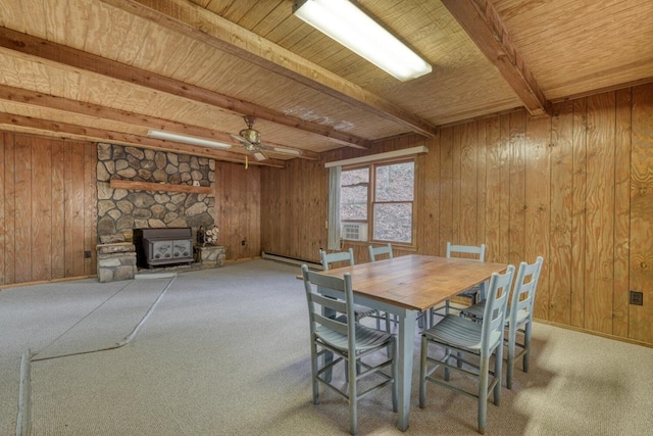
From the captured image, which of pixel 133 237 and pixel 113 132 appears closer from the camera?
pixel 113 132

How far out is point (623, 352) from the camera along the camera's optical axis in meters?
2.60

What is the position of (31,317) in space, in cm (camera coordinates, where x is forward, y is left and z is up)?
(330, 337, -113)

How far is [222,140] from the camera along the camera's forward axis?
4.70 meters

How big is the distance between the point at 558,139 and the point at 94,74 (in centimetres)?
456

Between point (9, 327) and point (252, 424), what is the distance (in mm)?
3145

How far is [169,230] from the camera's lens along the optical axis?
5.87 metres

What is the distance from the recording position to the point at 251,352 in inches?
100

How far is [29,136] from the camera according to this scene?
4.73 m

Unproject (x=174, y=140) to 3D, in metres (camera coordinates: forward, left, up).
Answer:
(5.04, 2.64, 1.35)

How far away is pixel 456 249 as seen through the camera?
3.29 m

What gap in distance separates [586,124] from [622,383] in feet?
7.99

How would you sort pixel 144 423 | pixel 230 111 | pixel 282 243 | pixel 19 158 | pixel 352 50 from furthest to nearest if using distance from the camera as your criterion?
pixel 282 243
pixel 19 158
pixel 230 111
pixel 352 50
pixel 144 423

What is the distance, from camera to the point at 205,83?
9.24ft

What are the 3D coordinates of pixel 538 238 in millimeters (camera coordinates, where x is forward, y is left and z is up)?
(3332, -2441, -235)

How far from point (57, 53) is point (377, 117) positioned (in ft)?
10.5

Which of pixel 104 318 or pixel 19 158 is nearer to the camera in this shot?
pixel 104 318

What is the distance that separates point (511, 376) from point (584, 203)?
215 cm

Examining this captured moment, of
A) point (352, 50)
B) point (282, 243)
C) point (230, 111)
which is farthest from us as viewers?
point (282, 243)

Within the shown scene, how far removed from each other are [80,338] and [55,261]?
3.22 meters

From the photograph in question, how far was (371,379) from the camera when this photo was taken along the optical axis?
7.12ft

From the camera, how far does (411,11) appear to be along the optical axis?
1.80 m
